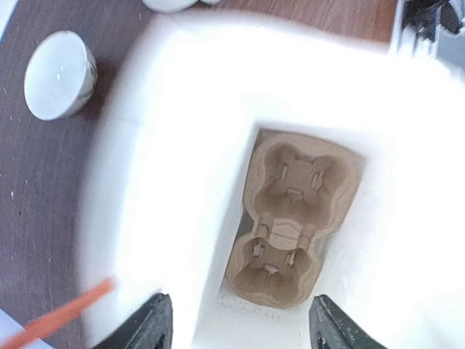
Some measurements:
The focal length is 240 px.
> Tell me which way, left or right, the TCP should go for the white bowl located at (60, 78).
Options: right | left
left
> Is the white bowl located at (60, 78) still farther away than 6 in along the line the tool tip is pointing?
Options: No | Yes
Yes
